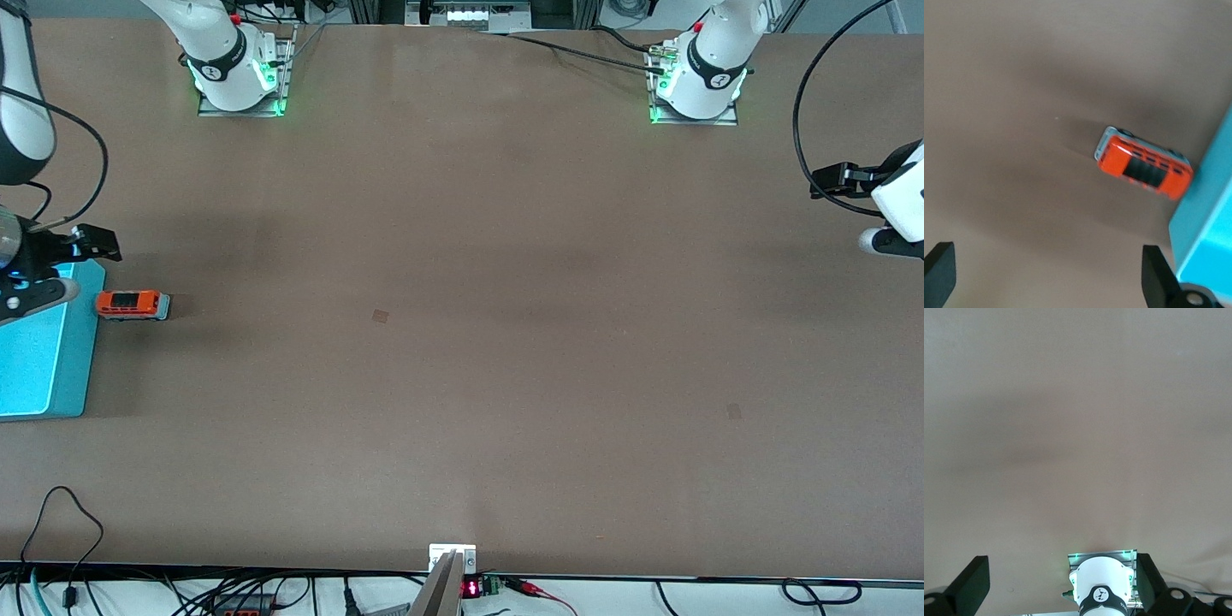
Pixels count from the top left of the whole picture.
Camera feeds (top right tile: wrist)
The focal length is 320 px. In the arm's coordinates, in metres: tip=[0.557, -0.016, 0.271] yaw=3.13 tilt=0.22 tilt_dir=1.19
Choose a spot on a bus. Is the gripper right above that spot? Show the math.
Bus: at (1145, 170)
Where the gripper would land: (1078, 117)
Gap right in the image: about 0.083 m
Gap up in the image: about -0.050 m
Image right, in the arm's axes = (cos(yaw), sin(yaw)) = (cos(3.13), sin(3.13)) = (-1.000, 0.012)
Image up, in the arm's axes = (-sin(yaw), cos(yaw)) = (-0.012, -1.000)
Move = gap right * image right + gap up * image up = 0.083 * (-1.000, 0.012) + (-0.050) * (-0.012, -1.000) = (-0.082, 0.051) m
Goal = tip + move = (0.557, -0.016) + (-0.082, 0.051) = (0.475, 0.035) m
Length of the move = sqrt((-0.082)^2 + 0.051^2) = 0.097 m
Lined up (within 0.02 m)? 0.097 >= 0.02, so no
